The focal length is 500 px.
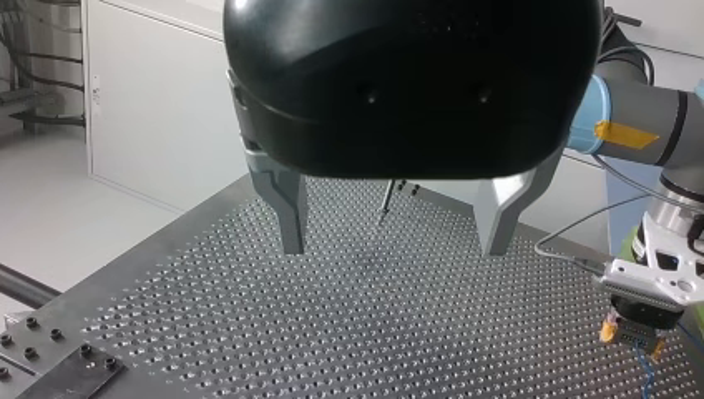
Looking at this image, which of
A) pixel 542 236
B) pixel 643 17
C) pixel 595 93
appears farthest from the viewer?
pixel 643 17

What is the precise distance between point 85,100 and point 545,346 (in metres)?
1.807

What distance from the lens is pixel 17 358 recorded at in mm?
486

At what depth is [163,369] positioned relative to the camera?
517 millimetres

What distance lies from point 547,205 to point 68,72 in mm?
1907

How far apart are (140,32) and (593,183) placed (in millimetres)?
1461

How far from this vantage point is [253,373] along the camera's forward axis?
1.772ft

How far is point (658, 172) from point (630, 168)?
8.3 centimetres

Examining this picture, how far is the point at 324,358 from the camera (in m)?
0.581

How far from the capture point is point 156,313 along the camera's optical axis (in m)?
0.580

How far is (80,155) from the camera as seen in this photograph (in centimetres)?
219.1

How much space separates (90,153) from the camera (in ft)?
6.464

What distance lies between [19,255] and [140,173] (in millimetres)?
495

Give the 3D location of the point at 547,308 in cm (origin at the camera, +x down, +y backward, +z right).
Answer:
(14.3, -77.8, 29.1)

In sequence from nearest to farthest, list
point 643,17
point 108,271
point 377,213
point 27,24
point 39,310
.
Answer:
point 39,310 < point 108,271 < point 377,213 < point 643,17 < point 27,24

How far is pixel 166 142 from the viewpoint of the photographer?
71.68 inches

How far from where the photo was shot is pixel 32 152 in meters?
2.127

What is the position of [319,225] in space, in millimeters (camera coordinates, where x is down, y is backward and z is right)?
(17, -827, -63)

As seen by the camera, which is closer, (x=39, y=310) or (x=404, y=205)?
(x=39, y=310)

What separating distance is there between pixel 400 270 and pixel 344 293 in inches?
4.67

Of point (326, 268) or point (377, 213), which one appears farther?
point (377, 213)

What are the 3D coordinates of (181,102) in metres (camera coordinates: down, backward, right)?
(-0.383, -1.719, -0.598)

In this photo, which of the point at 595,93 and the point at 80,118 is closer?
the point at 595,93
